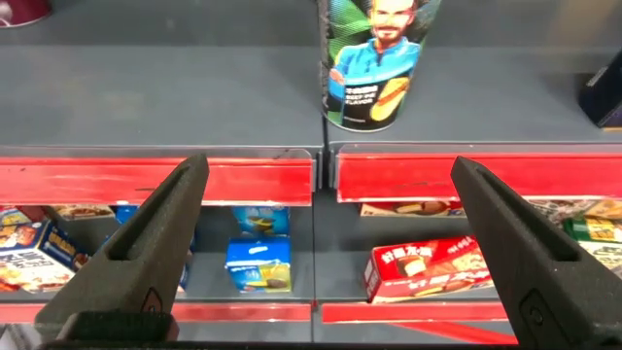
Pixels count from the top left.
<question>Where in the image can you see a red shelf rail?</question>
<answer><243, 180></answer>
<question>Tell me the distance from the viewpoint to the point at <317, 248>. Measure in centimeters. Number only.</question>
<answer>56.7</answer>
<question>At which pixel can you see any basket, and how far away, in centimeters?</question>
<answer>Not in view.</answer>
